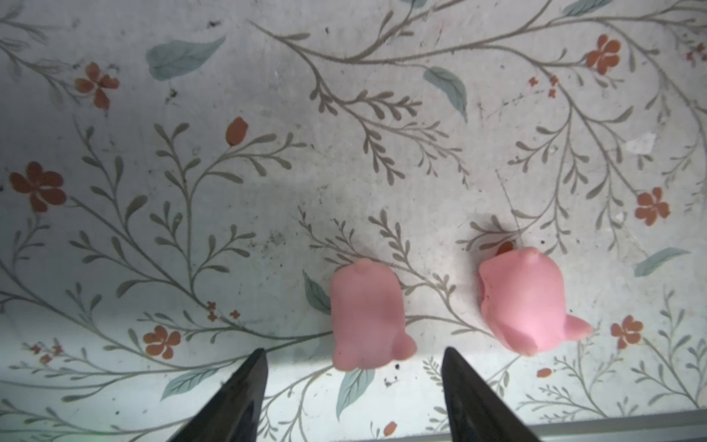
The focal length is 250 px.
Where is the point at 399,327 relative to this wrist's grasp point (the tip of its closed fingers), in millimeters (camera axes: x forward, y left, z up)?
(5, -19, 11)

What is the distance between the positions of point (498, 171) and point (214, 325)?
0.486 ft

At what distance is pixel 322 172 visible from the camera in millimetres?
109

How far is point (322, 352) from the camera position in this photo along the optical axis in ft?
0.402

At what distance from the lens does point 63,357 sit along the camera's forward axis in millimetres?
113

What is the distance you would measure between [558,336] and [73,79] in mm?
215

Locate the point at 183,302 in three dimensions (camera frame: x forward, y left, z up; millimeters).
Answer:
(113, 78, -35)

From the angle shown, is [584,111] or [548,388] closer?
[584,111]

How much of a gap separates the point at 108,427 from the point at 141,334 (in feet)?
0.163

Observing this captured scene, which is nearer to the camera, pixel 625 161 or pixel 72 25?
pixel 72 25

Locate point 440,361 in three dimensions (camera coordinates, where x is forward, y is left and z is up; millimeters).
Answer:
(128, -45, -68)

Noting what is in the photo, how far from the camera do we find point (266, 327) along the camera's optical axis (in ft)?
0.388

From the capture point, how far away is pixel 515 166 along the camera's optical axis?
11.5 cm

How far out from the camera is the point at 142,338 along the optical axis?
115 millimetres

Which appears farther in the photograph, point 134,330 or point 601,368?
point 601,368

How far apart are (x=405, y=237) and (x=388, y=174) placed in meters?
0.029

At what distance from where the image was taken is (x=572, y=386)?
137 mm

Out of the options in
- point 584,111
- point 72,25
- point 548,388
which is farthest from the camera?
point 548,388

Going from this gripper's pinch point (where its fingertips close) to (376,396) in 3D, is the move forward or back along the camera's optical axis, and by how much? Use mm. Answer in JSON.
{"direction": "forward", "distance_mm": 35}

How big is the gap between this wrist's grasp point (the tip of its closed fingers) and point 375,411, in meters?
0.057

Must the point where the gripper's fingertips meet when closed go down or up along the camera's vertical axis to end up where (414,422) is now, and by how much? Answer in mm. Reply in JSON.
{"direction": "down", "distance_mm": 50}

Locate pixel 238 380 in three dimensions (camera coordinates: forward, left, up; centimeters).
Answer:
(7.6, 3.6, -4.6)

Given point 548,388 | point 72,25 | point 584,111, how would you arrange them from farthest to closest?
point 548,388 > point 584,111 > point 72,25

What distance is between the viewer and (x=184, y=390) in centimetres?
12.0

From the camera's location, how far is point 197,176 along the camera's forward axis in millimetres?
105

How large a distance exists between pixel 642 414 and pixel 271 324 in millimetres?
218

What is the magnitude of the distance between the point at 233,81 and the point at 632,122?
0.593 feet
